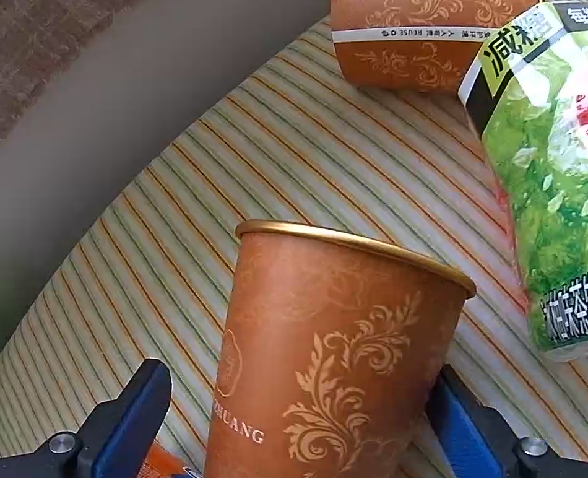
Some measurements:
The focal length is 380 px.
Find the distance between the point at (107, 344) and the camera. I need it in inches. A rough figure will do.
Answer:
approximately 6 in
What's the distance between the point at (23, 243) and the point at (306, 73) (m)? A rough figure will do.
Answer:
approximately 0.19 m
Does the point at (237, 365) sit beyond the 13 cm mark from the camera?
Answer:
no
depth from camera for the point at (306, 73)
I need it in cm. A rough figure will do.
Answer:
approximately 19 cm
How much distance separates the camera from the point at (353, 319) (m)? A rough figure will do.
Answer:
approximately 0.08 m
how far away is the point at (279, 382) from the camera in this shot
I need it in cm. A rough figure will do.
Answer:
approximately 8 cm
